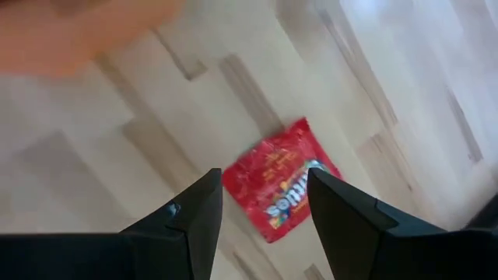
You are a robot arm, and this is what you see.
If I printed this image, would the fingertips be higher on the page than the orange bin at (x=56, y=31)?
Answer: no
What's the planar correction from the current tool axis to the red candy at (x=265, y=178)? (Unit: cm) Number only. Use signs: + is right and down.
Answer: 0.3, 4.2
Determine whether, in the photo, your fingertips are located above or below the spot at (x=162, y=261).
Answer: above
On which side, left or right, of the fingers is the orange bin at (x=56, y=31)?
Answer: left
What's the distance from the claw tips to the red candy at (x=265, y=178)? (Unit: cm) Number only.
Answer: 8.7
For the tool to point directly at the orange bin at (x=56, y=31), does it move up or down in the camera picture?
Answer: up
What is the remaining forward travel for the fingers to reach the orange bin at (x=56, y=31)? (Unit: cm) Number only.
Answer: 7.9
